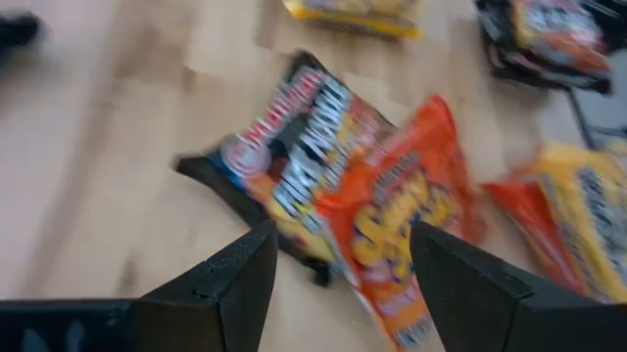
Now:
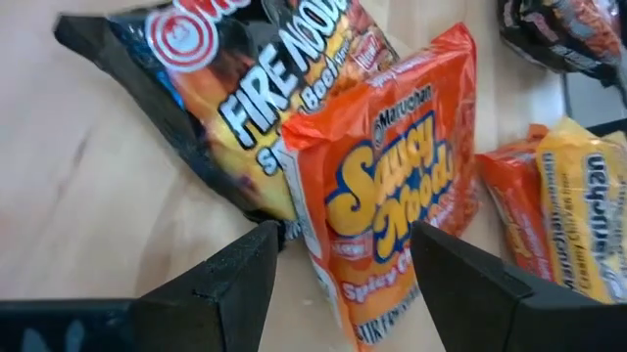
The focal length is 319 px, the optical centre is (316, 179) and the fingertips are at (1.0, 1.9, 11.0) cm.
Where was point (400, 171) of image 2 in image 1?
[401, 215]
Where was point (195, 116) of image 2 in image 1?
[259, 202]
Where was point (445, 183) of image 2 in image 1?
[444, 215]
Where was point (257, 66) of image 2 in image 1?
[291, 163]
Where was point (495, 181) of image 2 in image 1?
[506, 203]
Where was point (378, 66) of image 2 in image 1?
[377, 139]
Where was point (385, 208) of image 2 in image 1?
[394, 243]
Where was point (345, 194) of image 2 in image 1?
[362, 239]
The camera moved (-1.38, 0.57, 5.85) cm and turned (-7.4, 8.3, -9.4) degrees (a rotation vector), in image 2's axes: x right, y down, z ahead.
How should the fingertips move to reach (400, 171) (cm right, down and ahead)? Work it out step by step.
In image 1: (401, 215)
Lens distortion: small
Without the rotation = (401, 215) rotated by (7.4, -8.3, 9.4) degrees = (349, 183)
Shift in x = 349 - 400 = -51 px
Pixels from centre = 349 - 316 = 33 px
Depth = (focal length * move right - pixels from centre * move ahead) / shift = (319 * (-1.38) - 33 * 5.85) / (-51) = (-440.22 - 193.05) / (-51) = -633.27 / (-51) = 12.4 cm
Right of the camera = (x - centre x) * depth / focal length = (400 - 316) * 12.4 / 319 = 3.3 cm
Down from the camera = (y - centre y) * depth / focal length = (171 - 179) * 12.4 / 319 = -0.3 cm
Offset = (right, down, depth) - fingertips = (3.3, -0.3, 12.4) - (1.0, 1.9, 11.0) = (2.3, -2.2, 1.4) cm
Is that point where the fingertips would close? no
